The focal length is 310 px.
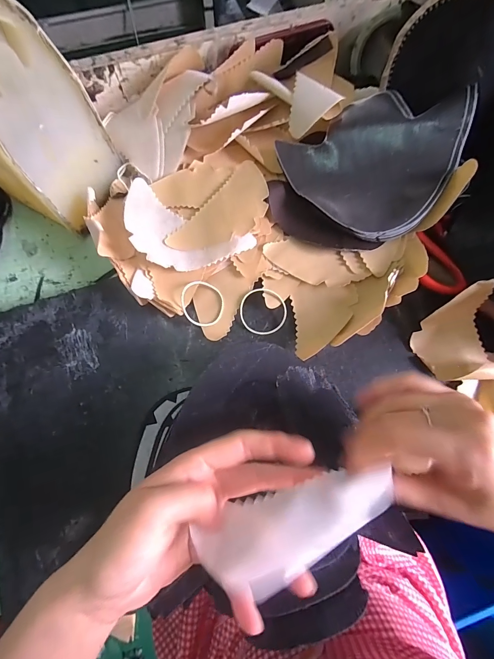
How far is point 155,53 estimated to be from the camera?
36.6 cm

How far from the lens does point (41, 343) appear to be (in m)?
0.33

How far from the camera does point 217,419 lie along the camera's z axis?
0.27 metres

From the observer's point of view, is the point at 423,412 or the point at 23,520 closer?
the point at 423,412

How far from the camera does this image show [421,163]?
0.34m

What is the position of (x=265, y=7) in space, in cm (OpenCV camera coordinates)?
(7.4, -131.9, 126.1)

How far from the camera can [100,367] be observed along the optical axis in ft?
1.08

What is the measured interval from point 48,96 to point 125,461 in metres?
0.35

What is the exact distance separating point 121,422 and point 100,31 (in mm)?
1686

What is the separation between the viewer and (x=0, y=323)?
33.5 centimetres

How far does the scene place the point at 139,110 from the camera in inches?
14.91

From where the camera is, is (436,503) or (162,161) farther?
(162,161)

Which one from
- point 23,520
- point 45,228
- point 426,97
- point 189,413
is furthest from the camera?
point 45,228

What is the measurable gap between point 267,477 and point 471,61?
0.43m

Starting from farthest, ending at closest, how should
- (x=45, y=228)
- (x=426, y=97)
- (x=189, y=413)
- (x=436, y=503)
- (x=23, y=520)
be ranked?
(x=45, y=228) → (x=426, y=97) → (x=23, y=520) → (x=189, y=413) → (x=436, y=503)

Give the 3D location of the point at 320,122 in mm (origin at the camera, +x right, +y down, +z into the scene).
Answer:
(88, -246, 366)

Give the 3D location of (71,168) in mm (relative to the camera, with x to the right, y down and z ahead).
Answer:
(-199, -182, 349)

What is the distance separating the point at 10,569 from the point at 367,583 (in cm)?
36.0

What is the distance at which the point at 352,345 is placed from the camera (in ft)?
1.13

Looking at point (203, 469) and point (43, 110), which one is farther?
point (43, 110)

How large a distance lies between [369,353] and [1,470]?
1.296 feet

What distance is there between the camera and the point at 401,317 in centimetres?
35.6

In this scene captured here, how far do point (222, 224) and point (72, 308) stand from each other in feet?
0.63
